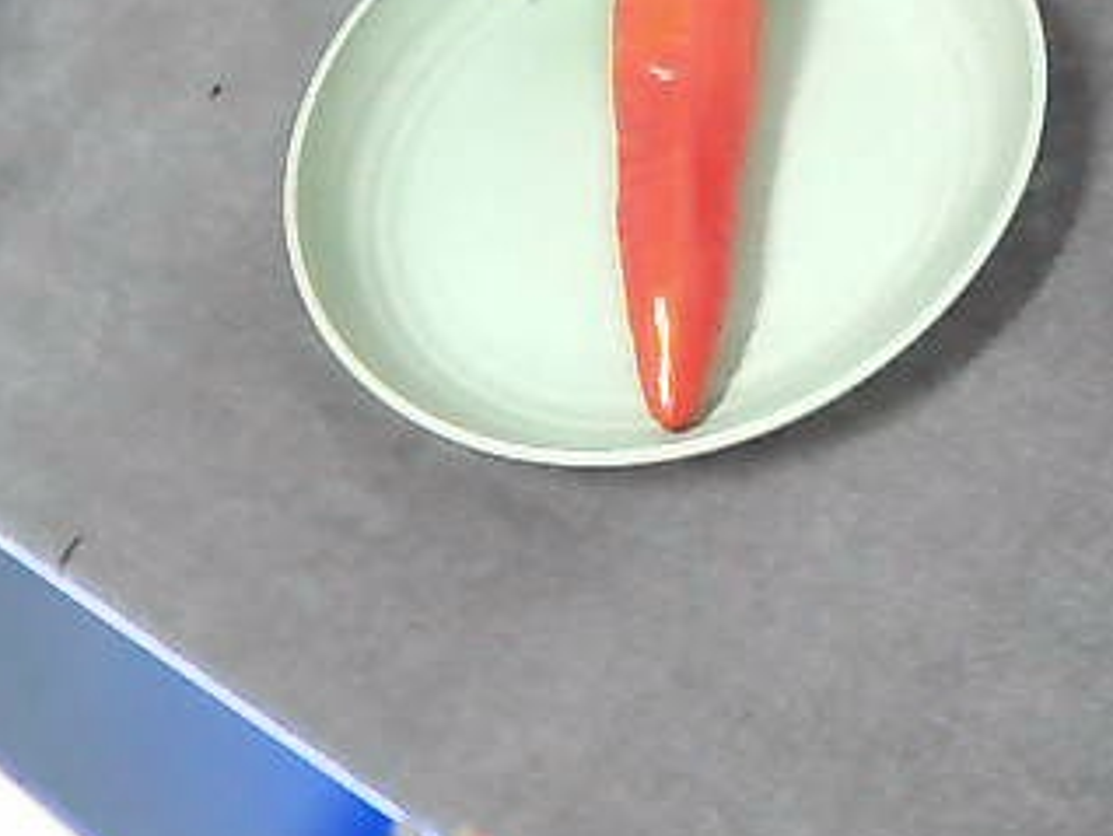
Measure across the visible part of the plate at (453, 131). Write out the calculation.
Real span ≈ 20.1 cm
Edges: (289, 176), (1040, 121)
Span in the image = √((1040 − 289)² + (176 − 121)²) = 753 px
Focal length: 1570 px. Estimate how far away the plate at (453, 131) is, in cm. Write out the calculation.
Depth = focal length × real span / span in the image = 1570 × 20.1 / 753 = 41.9 cm
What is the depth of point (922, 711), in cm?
35.4
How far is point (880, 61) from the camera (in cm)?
41.9
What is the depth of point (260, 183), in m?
0.47
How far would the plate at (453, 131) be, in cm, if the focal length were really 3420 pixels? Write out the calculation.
Depth = focal length × real span / span in the image = 3420 × 20.1 / 753 = 91.3 cm
